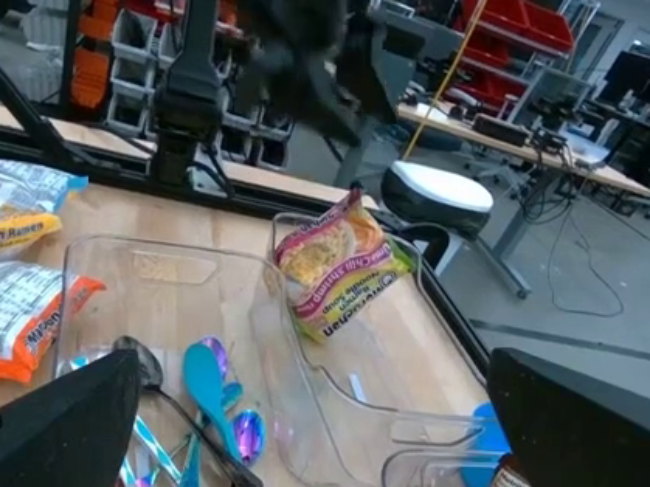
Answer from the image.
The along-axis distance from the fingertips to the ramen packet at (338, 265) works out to 36.7 centimeters.
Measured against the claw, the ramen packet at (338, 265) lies right.
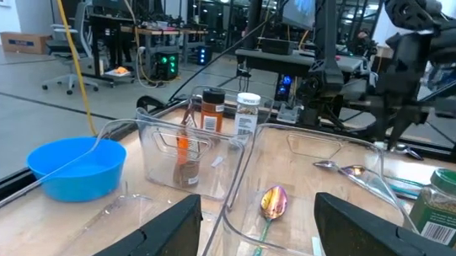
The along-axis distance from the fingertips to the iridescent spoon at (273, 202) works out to 25.0 centimeters.
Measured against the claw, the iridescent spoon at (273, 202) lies right.
